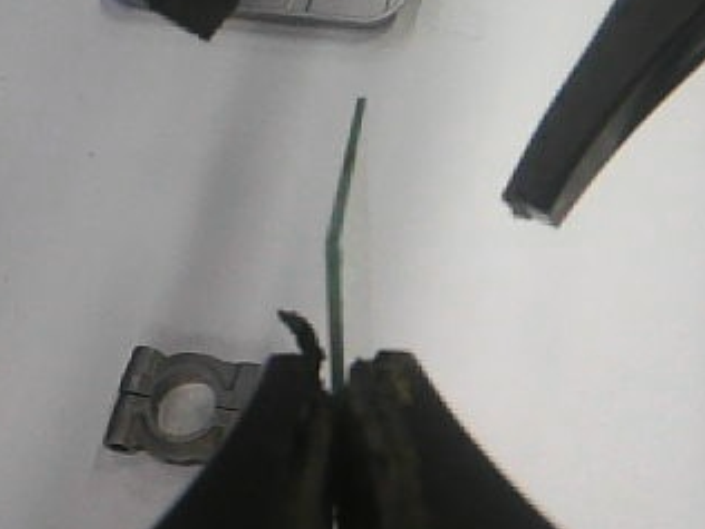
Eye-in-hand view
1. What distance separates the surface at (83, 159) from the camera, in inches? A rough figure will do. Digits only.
19
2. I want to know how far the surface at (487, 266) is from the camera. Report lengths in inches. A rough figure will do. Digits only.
17
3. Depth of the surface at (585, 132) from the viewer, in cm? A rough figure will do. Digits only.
14
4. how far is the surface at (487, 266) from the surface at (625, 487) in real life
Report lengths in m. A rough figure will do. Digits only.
0.10
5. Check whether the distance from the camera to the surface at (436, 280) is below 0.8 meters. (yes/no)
Yes
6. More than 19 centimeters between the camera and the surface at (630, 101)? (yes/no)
No
